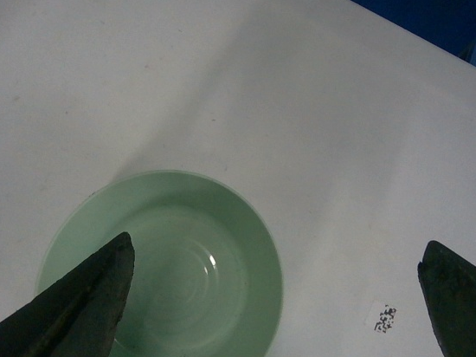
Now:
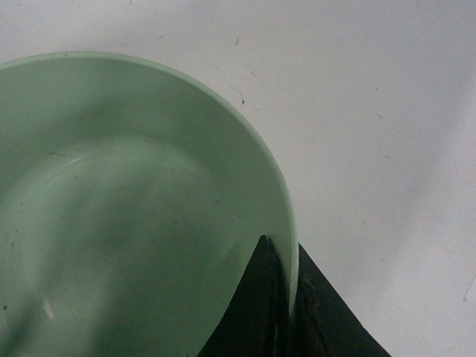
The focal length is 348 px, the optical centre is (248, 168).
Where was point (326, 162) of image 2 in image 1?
[279, 240]
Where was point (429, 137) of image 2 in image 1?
[340, 224]
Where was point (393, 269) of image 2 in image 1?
[321, 305]
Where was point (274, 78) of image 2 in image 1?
[248, 190]
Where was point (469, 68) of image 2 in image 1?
[361, 182]
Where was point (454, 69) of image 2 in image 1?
[353, 183]
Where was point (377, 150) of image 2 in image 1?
[309, 232]
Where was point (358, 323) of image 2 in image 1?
on the gripper
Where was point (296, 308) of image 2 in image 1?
on the gripper
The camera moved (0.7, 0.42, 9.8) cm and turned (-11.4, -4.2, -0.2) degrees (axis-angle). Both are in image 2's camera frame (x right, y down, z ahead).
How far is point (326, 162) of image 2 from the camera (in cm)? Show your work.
Same point in image 1: (279, 240)
Lens distortion: small
Without the rotation = (279, 240) rotated by (11.4, 4.2, 0.2) degrees = (304, 170)
Parallax in x = 304 - 326 = -22 px
Pixels from centre = 304 - 248 = 56 px
Depth = (focal length * move right - pixels from centre * move ahead) / parallax = (348 * 0.7 - 56 * 9.8) / (-22) = (243.6 - 548.8) / (-22) = -305.2 / (-22) = 13.9 cm
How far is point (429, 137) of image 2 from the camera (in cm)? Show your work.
Same point in image 1: (340, 224)
Lens distortion: small
Without the rotation = (340, 224) rotated by (11.4, 4.2, 0.2) degrees = (367, 155)
Parallax in x = 367 - 429 = -62 px
Pixels from centre = 367 - 248 = 119 px
Depth = (focal length * move right - pixels from centre * move ahead) / parallax = (348 * 0.7 - 119 * 9.8) / (-62) = (243.6 - 1166.2) / (-62) = -922.6 / (-62) = 14.9 cm
